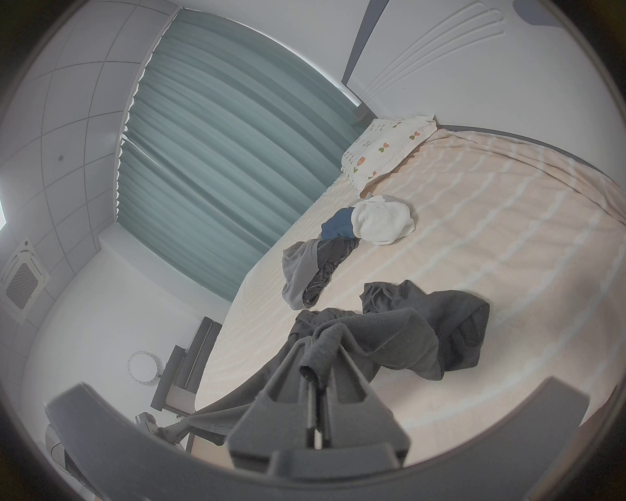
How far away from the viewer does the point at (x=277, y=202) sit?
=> roughly 1.68 m
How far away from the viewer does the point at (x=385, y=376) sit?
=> roughly 0.22 m
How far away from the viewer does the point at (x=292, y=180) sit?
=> roughly 1.54 m
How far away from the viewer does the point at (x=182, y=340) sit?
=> roughly 2.11 m
